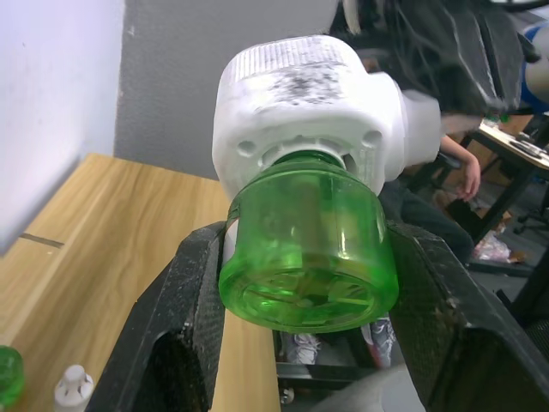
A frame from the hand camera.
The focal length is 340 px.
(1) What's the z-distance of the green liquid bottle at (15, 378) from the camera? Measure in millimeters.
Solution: Looks like 247 millimeters.
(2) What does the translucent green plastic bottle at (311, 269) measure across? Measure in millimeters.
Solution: Around 36 millimeters across.
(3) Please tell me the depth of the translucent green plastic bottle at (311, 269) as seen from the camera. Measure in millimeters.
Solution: Estimated at 67 millimeters.
